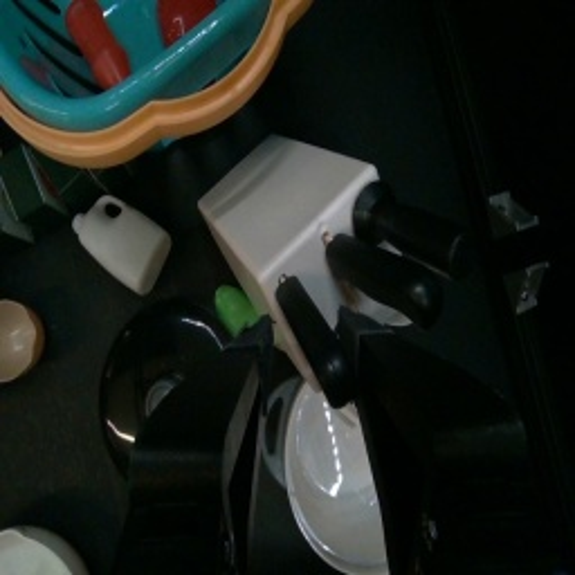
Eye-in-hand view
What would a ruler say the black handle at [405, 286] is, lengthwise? approx. 5.6 cm
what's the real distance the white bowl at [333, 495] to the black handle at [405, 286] approx. 19.4 cm
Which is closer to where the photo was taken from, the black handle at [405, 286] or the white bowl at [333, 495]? the black handle
